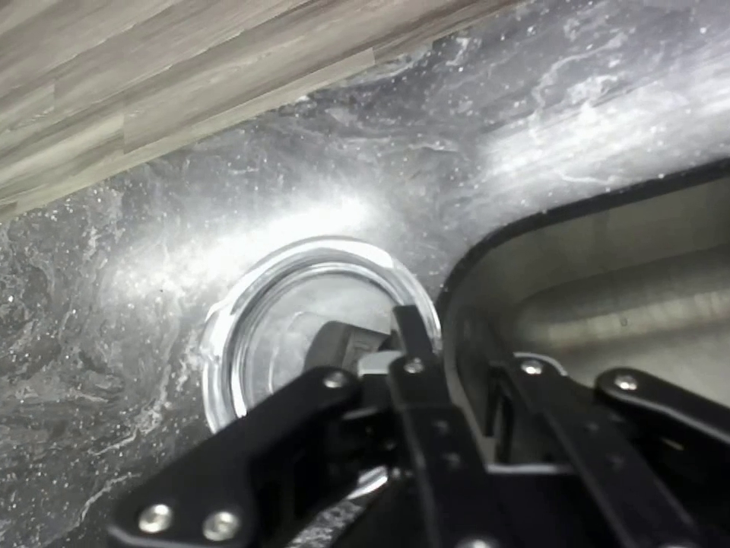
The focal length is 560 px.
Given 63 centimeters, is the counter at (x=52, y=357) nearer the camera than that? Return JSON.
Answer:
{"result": true}
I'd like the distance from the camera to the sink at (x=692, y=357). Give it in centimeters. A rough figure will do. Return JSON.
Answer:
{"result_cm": 28}
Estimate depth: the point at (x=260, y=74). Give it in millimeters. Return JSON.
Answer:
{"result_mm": 1354}
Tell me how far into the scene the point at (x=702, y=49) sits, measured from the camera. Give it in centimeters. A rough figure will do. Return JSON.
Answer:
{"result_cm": 18}
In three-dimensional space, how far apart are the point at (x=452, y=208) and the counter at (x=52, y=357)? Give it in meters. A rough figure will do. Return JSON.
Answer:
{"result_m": 0.20}
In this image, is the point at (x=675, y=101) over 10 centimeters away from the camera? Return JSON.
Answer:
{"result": true}
